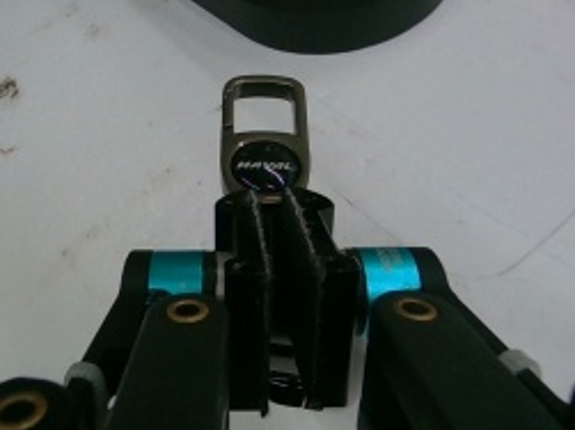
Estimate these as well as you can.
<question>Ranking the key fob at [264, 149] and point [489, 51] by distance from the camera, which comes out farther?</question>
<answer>Point [489, 51]</answer>
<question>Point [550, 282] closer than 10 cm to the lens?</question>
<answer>No</answer>
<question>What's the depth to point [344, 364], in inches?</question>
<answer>3.4 in</answer>
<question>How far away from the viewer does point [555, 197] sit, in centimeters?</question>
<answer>23.7 cm</answer>
